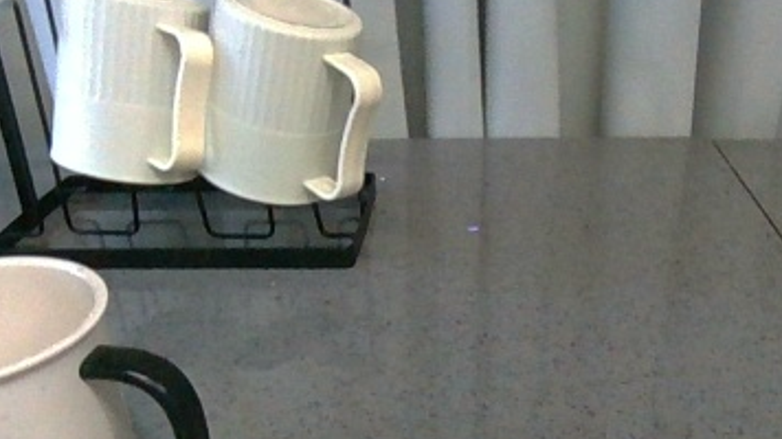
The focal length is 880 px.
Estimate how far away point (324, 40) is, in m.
0.434
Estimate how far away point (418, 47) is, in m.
0.724
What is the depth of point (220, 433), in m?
0.379
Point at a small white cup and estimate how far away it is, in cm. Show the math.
Pixel: (295, 102)
Opposite edges: (213, 89), (379, 101)
Span in the image = sqrt((379 - 213)^2 + (101 - 89)^2) = 166 px
True span: about 8.6 cm
Depth = focal length * true span / span in the image = 880 * 8.6 / 166 = 45.6 cm
